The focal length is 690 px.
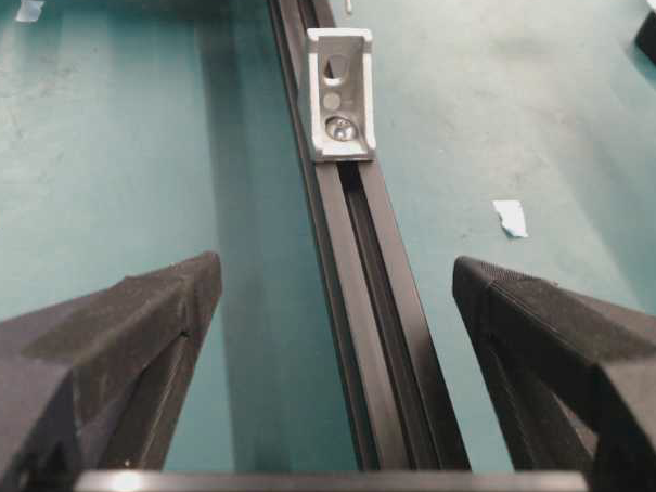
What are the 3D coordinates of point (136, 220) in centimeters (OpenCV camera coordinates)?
(-6.2, -0.8, 22.3)

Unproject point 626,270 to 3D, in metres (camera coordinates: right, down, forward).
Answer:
(0.103, 0.008, 0.239)

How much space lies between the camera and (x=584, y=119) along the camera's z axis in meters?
0.294

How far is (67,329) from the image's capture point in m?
0.107

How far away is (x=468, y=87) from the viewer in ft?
0.982

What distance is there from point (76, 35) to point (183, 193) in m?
0.103

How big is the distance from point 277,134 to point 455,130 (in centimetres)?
7.3

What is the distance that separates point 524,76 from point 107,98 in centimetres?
18.0

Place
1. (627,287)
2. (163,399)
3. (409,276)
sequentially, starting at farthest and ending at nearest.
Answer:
(627,287), (409,276), (163,399)

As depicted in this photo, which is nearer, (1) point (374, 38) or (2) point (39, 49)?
(2) point (39, 49)

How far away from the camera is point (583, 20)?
351 mm

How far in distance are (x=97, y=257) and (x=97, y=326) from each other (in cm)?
10.7

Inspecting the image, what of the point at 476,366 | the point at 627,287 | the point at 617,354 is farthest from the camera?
the point at 627,287

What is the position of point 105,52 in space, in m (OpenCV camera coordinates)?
(-0.091, -0.079, 0.280)

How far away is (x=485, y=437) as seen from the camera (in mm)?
190

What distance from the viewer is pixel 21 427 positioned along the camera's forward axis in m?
0.088

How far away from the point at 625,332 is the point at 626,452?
0.075ft

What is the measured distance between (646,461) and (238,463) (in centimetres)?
11.4

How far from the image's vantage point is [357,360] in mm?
160

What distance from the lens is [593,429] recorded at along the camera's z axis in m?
0.093

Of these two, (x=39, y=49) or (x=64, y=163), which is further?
(x=39, y=49)

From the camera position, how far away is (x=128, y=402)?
0.445 ft

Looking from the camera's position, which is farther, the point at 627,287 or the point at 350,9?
the point at 350,9
